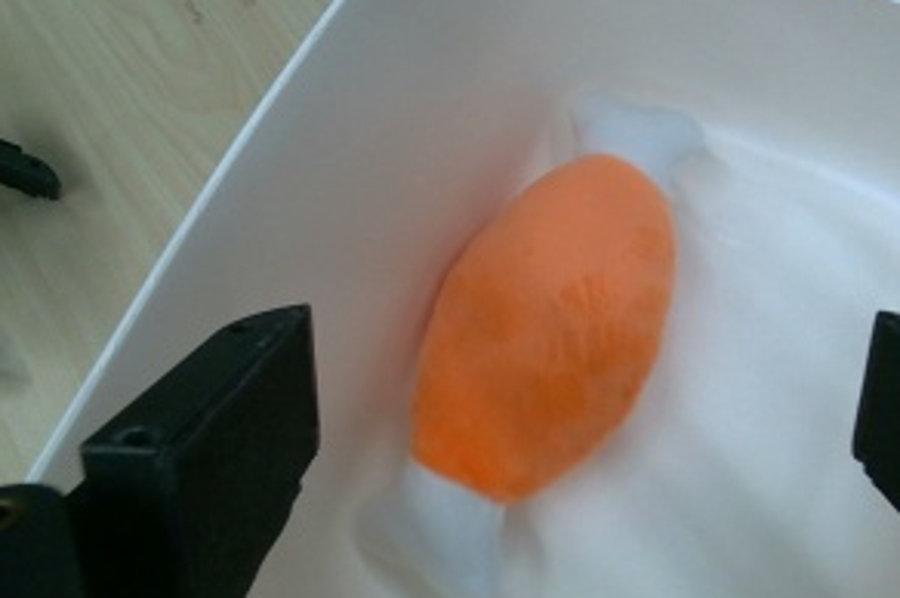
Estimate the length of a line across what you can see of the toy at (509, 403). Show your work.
Physical size ≈ 19.9 cm
Opposite edges: (427, 581), (647, 109)
Apparent size = √((647 − 427)² + (581 − 109)²) = 521 px
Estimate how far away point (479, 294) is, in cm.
21.3
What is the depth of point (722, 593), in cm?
22.8
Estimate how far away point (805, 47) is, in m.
0.247
